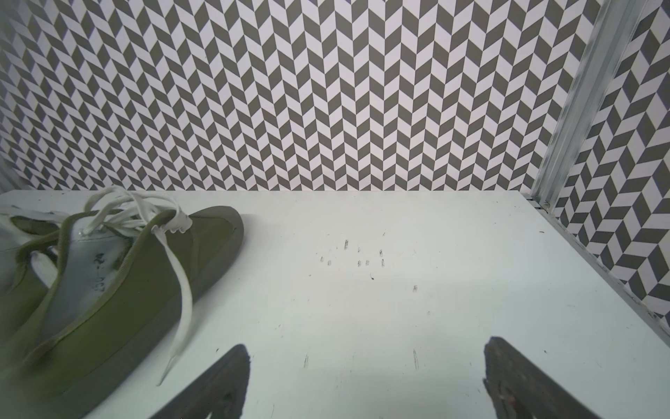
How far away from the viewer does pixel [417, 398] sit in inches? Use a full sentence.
The estimated depth of pixel [417, 398] from the camera is 6.9 in.

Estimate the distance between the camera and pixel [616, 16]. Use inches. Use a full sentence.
Measured from the camera, pixel [616, 16] is 12.2 in away.

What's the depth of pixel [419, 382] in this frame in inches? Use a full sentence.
The scene depth at pixel [419, 382] is 7.3 in.

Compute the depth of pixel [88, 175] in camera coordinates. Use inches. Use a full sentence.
The picture puts pixel [88, 175] at a depth of 20.5 in.

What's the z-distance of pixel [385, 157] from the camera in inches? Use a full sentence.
Pixel [385, 157] is at a depth of 17.7 in.

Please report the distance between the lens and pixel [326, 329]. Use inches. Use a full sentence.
Pixel [326, 329] lies at roughly 8.9 in from the camera.

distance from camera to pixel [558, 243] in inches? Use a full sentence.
The distance between the camera and pixel [558, 243] comes out to 13.0 in.

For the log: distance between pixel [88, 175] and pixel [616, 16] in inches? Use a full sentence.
The estimated distance from pixel [616, 16] to pixel [88, 175] is 38.0 in.

